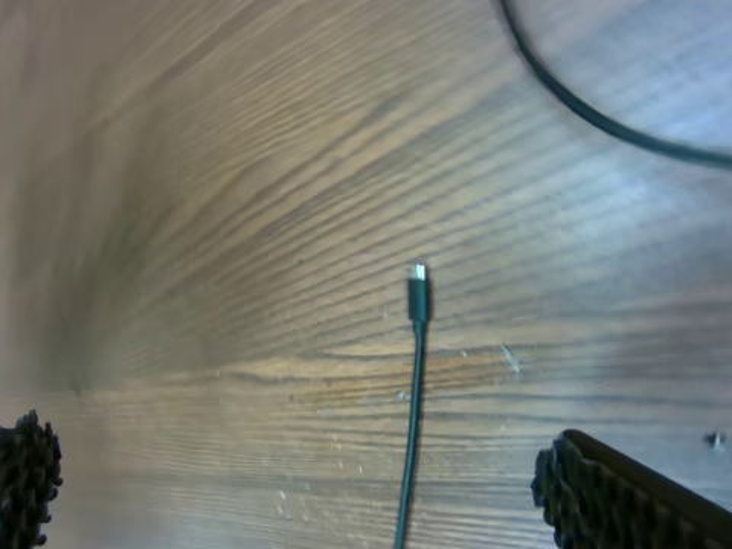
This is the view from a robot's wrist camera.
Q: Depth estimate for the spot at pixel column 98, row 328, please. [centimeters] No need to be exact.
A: 40
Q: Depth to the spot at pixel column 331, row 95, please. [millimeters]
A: 267
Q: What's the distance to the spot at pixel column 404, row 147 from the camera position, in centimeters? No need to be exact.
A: 25
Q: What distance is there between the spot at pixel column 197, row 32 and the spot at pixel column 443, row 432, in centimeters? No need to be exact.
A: 29
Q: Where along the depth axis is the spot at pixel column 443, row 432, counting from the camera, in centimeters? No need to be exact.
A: 25
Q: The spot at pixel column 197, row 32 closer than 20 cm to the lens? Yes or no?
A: no
